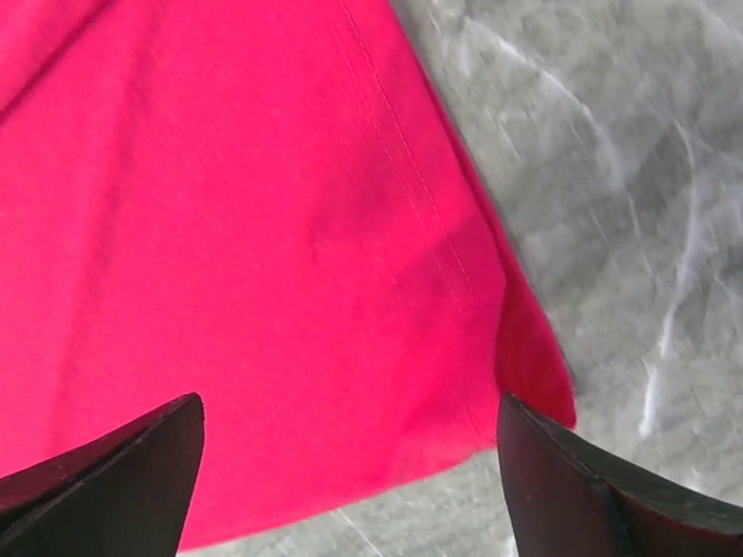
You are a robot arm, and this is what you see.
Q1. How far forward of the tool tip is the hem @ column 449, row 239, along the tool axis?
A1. About 6.0 cm.

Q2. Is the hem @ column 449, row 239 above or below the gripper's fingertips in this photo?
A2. Above.

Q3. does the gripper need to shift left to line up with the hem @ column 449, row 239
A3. no

